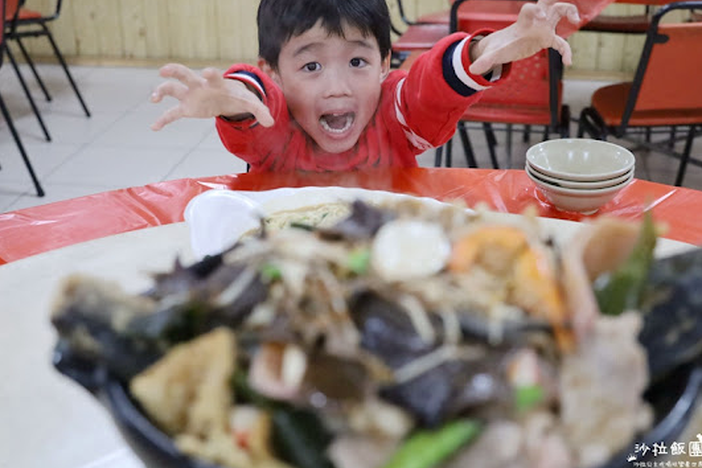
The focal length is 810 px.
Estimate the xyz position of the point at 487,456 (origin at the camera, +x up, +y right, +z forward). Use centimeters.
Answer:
(-12, 7, 42)

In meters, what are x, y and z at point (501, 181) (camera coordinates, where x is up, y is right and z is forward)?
(0.09, 0.25, 1.34)

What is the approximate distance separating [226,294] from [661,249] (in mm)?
630

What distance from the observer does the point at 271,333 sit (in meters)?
0.45

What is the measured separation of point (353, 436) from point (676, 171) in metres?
3.54

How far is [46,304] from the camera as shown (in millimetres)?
902

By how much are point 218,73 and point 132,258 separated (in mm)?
369

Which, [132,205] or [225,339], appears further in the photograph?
[132,205]

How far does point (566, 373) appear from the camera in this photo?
0.44m

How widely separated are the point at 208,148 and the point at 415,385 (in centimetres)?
363

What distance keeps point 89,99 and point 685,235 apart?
4.20 m

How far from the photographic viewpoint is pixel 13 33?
3954 mm

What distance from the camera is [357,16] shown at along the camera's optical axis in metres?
1.58

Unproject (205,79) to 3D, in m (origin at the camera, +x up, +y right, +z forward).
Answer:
(0.23, -0.22, 1.23)

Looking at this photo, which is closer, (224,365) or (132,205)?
(224,365)

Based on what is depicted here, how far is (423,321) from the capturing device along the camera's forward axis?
0.45 metres

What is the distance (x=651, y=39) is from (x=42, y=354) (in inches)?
84.2

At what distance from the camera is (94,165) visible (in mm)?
3807

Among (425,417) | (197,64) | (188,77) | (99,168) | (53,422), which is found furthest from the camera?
(197,64)

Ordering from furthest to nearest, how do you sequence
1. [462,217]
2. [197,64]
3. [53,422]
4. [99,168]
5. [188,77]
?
[197,64], [99,168], [188,77], [53,422], [462,217]

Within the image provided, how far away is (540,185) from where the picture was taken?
1224mm

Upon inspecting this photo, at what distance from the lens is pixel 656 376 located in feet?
1.59

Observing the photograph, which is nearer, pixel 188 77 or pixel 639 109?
pixel 188 77
